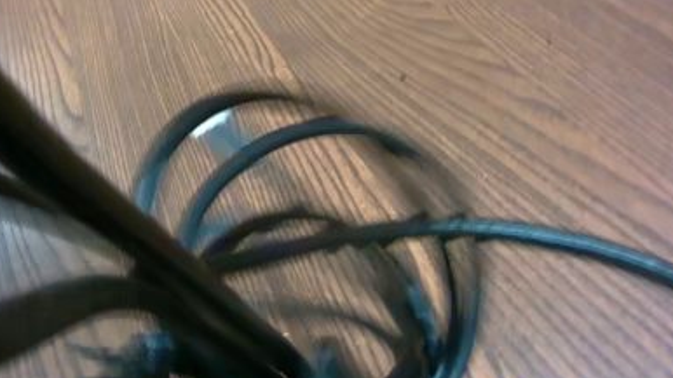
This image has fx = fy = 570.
1. How far does the camera sit from the surface at x=412, y=51 in cm? Reply in plain English.
That's 41.4 cm.
2. I'd like the distance from the camera to the surface at x=321, y=310. Report lengths in cm. Reply in plain English.
29.9 cm.
3. how far apart the surface at x=321, y=310 and the surface at x=448, y=105
Report lengths in cm. Reply in plain English.
16.1 cm
4. From the camera, how far is the surface at x=448, y=105 in cm? Reply in plain English.
I'd say 37.6 cm.
5. Tell me which of the surface at x=239, y=37 and the surface at x=628, y=115 sits nearer to the lens. Reply in plain English.
The surface at x=628, y=115, it seems.
6. need distance the surface at x=220, y=211 to the surface at x=628, y=115
Report lengths in cm. Reply in plain English.
My estimate is 24.5 cm.
7. Please tell me whether the surface at x=220, y=211 or the surface at x=246, y=77 is farther from the camera. Reply in plain English.
the surface at x=246, y=77
